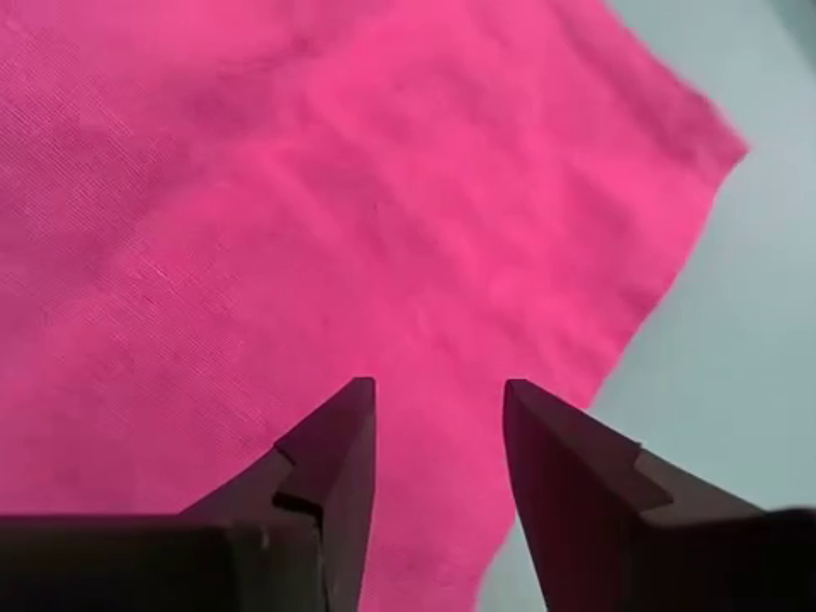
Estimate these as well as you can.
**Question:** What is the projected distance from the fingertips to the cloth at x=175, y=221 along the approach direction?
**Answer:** 2.5cm

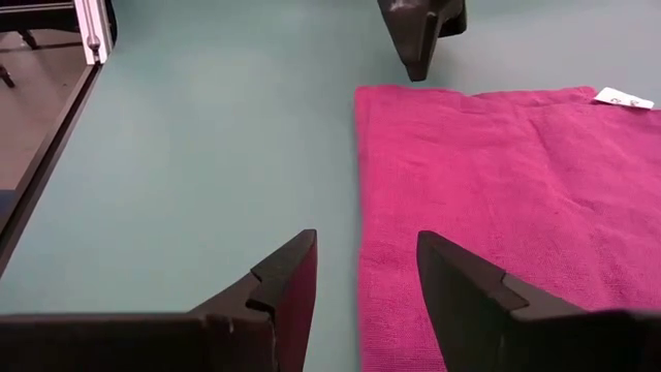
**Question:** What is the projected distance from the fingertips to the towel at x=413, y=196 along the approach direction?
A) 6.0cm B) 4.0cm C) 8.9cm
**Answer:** C

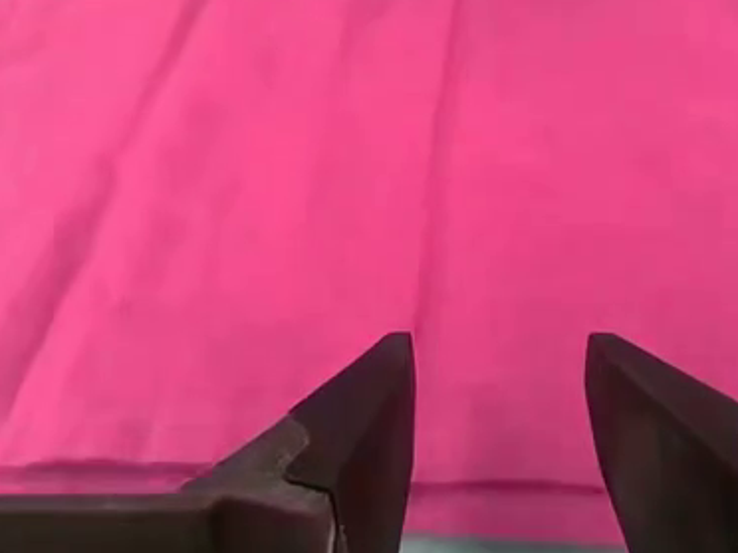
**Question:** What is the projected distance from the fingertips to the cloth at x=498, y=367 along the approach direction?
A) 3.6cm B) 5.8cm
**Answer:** A

